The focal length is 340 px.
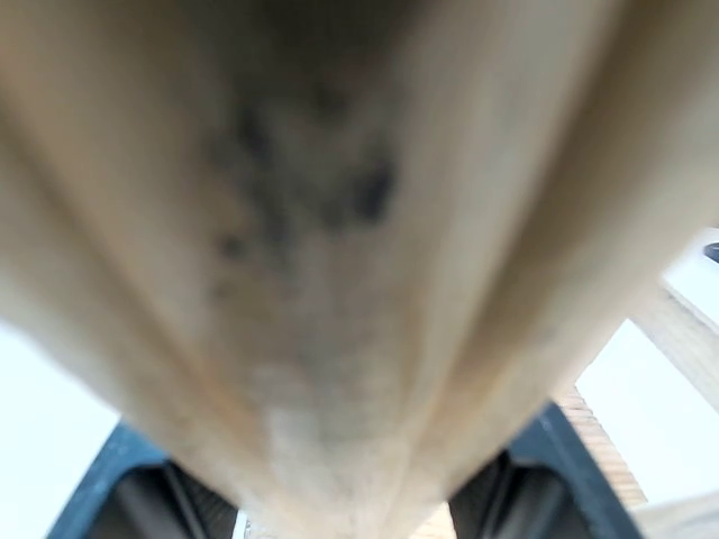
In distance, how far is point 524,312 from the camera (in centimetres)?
4.9

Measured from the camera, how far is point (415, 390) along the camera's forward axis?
53 mm

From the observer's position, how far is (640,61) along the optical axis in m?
0.035

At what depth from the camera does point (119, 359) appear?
4.9 cm

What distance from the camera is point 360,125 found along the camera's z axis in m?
0.037

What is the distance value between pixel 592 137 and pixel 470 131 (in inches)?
0.58

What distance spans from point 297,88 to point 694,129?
45mm

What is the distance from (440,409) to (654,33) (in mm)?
53

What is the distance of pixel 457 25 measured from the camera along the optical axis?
0.033 metres

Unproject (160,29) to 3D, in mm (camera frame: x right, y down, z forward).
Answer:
(-18, -25, 33)

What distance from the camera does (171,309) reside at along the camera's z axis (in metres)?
0.046

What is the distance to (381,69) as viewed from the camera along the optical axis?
0.112ft

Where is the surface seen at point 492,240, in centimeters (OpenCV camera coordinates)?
(1.8, -0.6, 4.4)

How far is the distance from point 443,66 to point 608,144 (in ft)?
0.072

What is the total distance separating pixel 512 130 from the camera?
3.9cm

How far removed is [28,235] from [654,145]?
7.6 centimetres

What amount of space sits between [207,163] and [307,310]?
0.021 m

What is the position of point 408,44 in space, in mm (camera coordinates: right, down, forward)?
(5, -24, 33)
